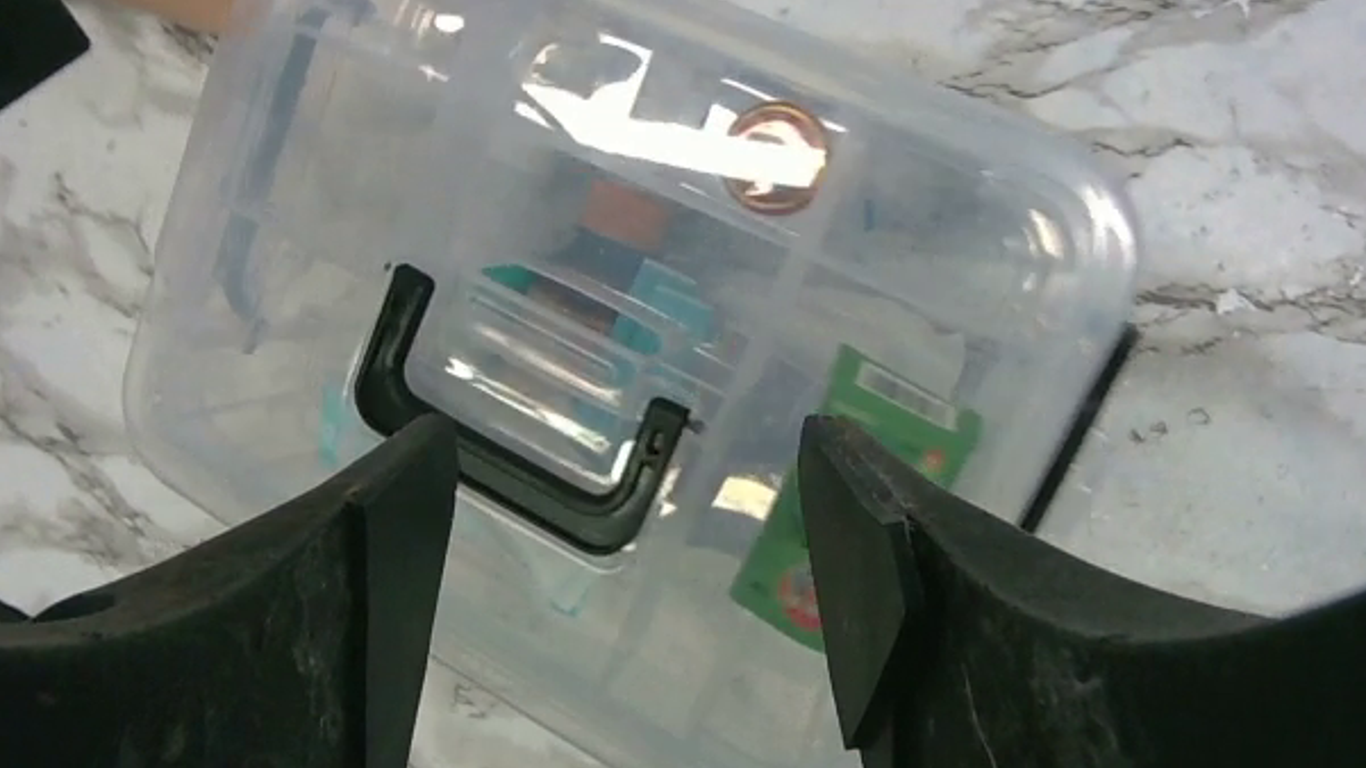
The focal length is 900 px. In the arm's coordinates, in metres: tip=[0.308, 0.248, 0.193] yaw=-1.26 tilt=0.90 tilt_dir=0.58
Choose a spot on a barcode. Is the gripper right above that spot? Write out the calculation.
Barcode: pixel (883, 385)
Spot straight below the gripper: (700, 401)
Gap right in the image ≈ 0.038 m
Gap up in the image ≈ 0.004 m
Image right, in the arm's axes = (cos(yaw), sin(yaw)) = (cos(-1.26), sin(-1.26)) = (0.306, -0.952)
Image up, in the arm's axes = (-sin(yaw), cos(yaw)) = (0.952, 0.306)
Move = gap right × image right + gap up × image up = 0.038 × (0.306, -0.952) + 0.004 × (0.952, 0.306) = (0.015, -0.035) m
Goal = tip + move = (0.308, 0.248) + (0.015, -0.035) = (0.323, 0.213) m
Distance to move = √(0.015² + (-0.035)²) = 0.038 m
Lined up (within 0.02 m)? 0.038 ≥ 0.02, so no
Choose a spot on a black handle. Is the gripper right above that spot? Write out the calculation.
Black handle: pixel (589, 521)
Spot straight below the gripper: (700, 401)
Gap right in the image ≈ -0.025 m
Gap up in the image ≈ -0.028 m
Image right, in the arm's axes = (cos(yaw), sin(yaw)) = (cos(-1.26), sin(-1.26)) = (0.306, -0.952)
Image up, in the arm's axes = (-sin(yaw), cos(yaw)) = (0.952, 0.306)
Move = gap right × image right + gap up × image up = -0.025 × (0.306, -0.952) + (-0.028) × (0.952, 0.306) = (-0.034, 0.015) m
Goal = tip + move = (0.308, 0.248) + (-0.034, 0.015) = (0.274, 0.263) m
Distance to move = √((-0.034)² + 0.015²) = 0.037 m
Lined up (within 0.02 m)? 0.037 ≥ 0.02, so no
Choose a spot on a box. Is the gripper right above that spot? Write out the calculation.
Box: pixel (530, 192)
Spot straight below the gripper: (700, 401)
Gap right in the image ≈ -0.040 m
Gap up in the image ≈ 0.046 m
Image right, in the arm's axes = (cos(yaw), sin(yaw)) = (cos(-1.26), sin(-1.26)) = (0.306, -0.952)
Image up, in the arm's axes = (-sin(yaw), cos(yaw)) = (0.952, 0.306)
Move = gap right × image right + gap up × image up = -0.040 × (0.306, -0.952) + 0.046 × (0.952, 0.306) = (0.032, 0.052) m
Goal = tip + move = (0.308, 0.248) + (0.032, 0.052) = (0.340, 0.300) m
Distance to move = √(0.032² + 0.052²) = 0.061 m
Lined up (within 0.02 m)? 0.061 ≥ 0.02, so no
